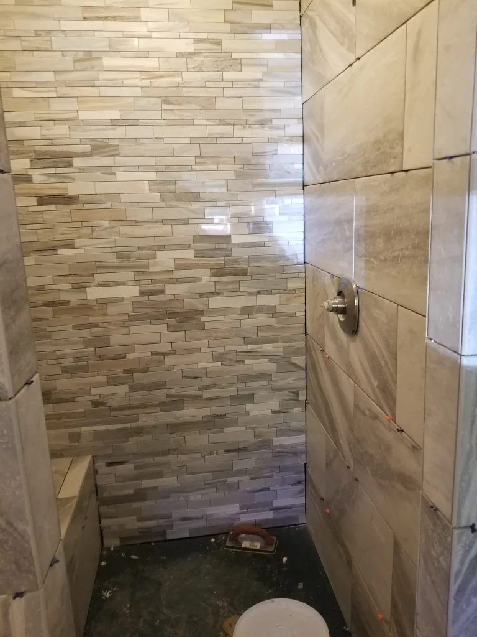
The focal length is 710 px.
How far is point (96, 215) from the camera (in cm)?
222.3
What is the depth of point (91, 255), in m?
2.25
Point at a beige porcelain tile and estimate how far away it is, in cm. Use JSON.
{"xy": [448, 251], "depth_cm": 126.5}
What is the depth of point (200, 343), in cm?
236.3
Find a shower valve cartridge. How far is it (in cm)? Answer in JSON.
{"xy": [345, 305], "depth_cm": 186.3}
